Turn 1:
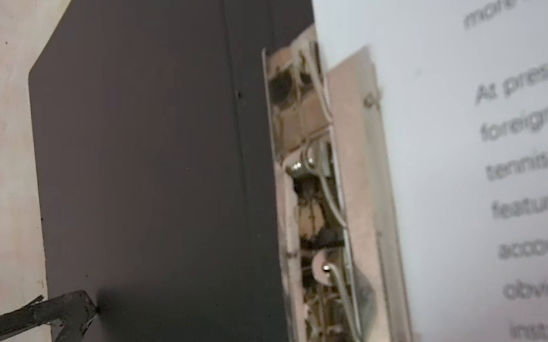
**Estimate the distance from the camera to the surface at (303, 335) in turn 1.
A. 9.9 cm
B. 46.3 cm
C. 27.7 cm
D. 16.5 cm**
A.

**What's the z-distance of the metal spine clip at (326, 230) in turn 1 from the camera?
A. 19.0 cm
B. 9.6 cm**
B.

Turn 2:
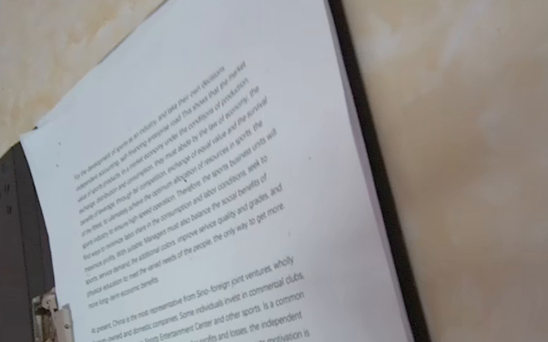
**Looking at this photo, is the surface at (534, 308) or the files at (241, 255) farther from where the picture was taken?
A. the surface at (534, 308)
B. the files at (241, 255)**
B.

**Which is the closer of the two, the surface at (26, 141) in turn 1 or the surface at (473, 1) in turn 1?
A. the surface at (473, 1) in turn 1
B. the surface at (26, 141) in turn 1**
A.

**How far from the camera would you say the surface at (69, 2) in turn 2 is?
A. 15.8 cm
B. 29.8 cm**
B.

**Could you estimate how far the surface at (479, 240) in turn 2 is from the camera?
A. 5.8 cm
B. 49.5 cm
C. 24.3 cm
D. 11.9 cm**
D.

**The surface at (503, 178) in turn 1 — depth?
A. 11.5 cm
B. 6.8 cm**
B.

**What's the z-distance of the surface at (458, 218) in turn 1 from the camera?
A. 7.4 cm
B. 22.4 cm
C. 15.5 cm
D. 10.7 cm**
A.

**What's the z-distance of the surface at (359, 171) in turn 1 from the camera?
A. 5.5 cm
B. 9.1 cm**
B.

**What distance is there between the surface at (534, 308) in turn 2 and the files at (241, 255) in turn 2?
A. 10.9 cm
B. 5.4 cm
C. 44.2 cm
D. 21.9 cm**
A.

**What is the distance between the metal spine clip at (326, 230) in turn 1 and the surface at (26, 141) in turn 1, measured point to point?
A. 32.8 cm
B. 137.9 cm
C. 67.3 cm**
A.

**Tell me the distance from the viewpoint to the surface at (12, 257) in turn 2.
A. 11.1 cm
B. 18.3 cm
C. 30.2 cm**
C.

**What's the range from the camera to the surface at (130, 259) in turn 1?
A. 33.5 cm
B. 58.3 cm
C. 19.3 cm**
C.

